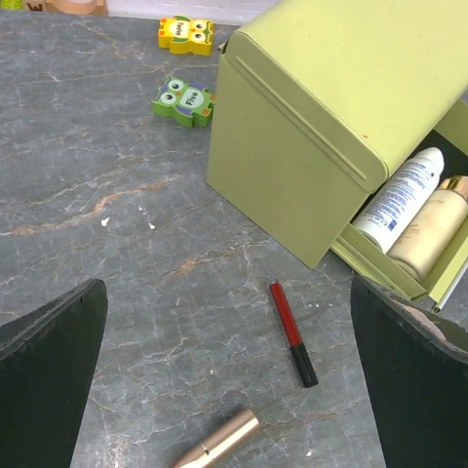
Sweeping your eyes across the image from right to left, which do you reach first, the tan bottle near 431,224 or the rose-gold tube? The tan bottle.
To move the view from the rose-gold tube over to the white bottle near 398,199, should the frame pan right or left? Right.
Suppose a robot labels objects in order along a horizontal pass, and the owl block near 183,98 gets a later label than the tan bottle near 431,224. Did it start at the right or left? Right.
A curtain is raised over the photo from its bottom edge. Which of the white bottle near 398,199 or the owl block near 183,98 gets covered first? The white bottle.
Reading the camera's view from left to right, is the gripper reached after the owl block near 183,98? Yes.
